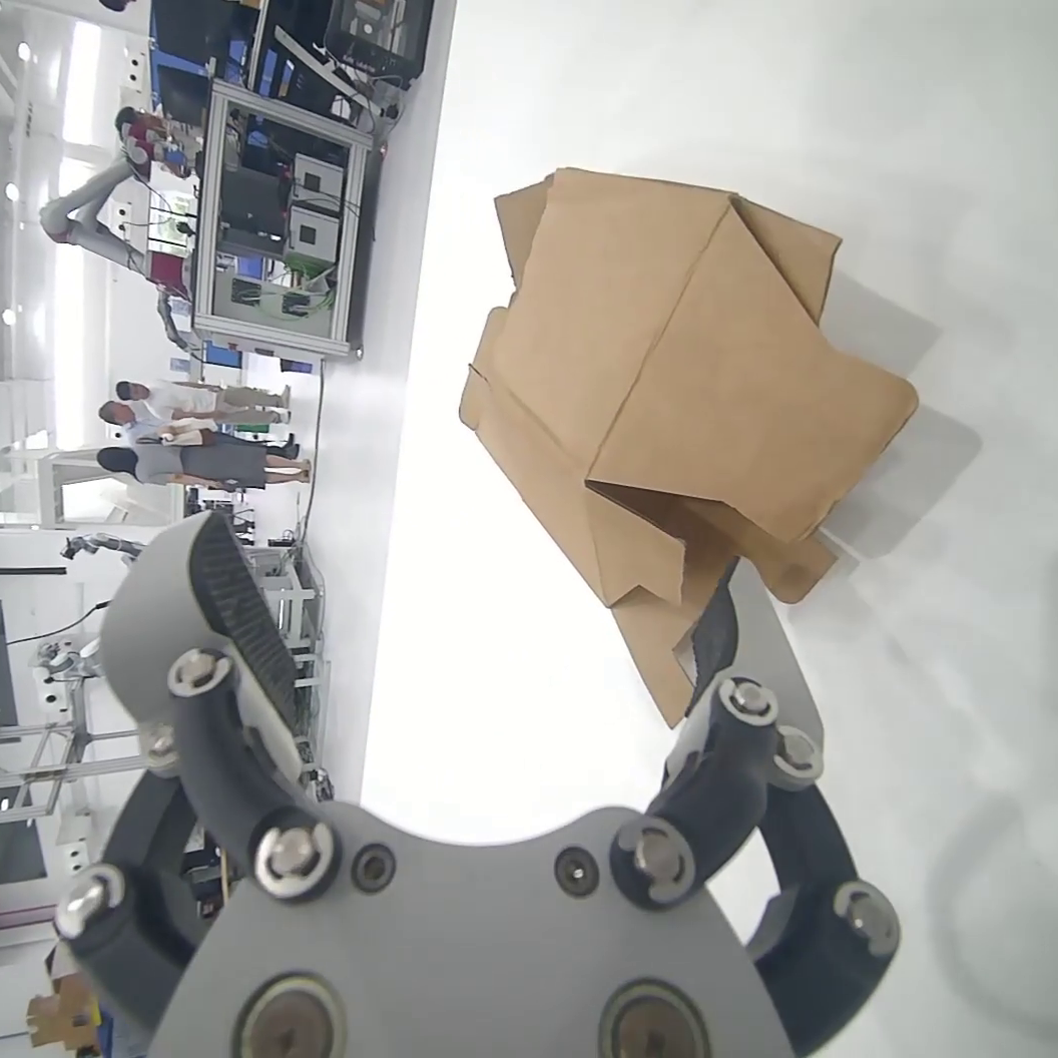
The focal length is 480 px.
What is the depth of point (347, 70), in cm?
231.1
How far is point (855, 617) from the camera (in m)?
0.129
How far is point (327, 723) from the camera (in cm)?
364.5
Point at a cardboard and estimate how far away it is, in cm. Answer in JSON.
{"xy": [658, 391], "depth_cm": 12.9}
